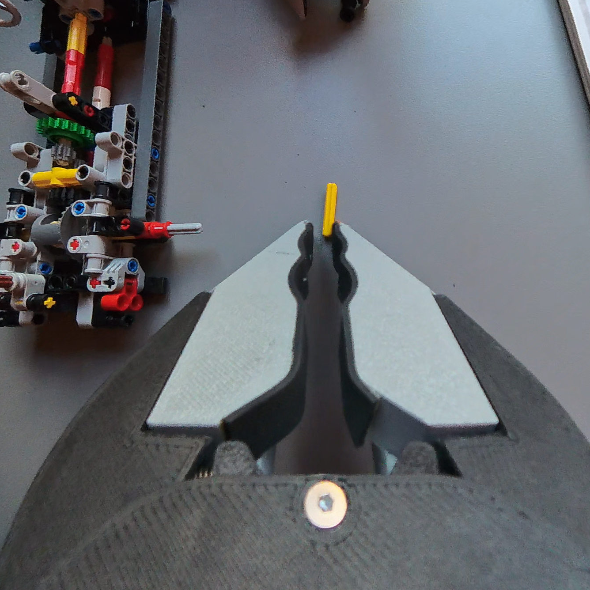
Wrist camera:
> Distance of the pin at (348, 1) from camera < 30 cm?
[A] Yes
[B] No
[A]
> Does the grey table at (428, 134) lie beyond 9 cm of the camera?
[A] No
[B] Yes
[B]
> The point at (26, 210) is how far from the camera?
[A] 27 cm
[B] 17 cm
[B]
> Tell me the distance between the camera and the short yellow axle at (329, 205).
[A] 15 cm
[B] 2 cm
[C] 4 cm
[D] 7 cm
[A]
